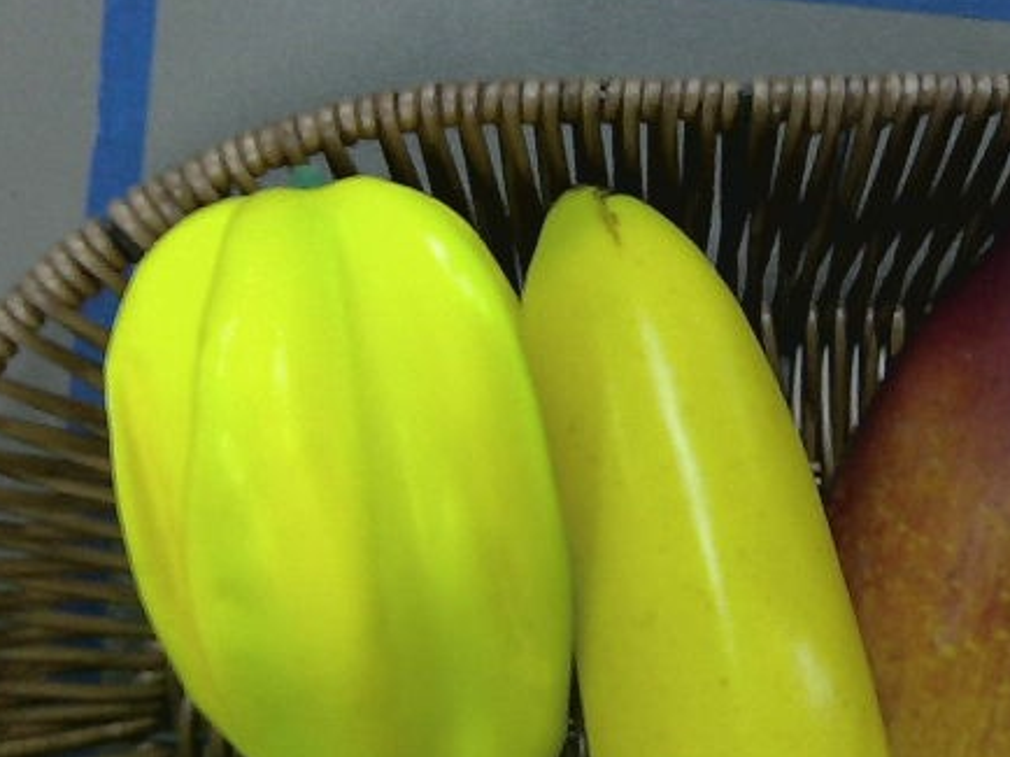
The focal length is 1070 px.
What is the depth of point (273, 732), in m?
0.14
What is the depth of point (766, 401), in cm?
14.5
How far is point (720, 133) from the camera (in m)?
0.18
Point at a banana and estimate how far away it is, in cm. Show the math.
Location: (722, 671)
Opposite edges: (578, 590), (834, 554)
Apparent size = sqrt((834 - 578)^2 + (590 - 554)^2) = 259 px
True size ≈ 3.4 cm
Depth = focal length * true size / apparent size = 1070 * 3.4 / 259 = 14.0 cm
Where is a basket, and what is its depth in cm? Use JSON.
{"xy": [841, 199], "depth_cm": 19.1}
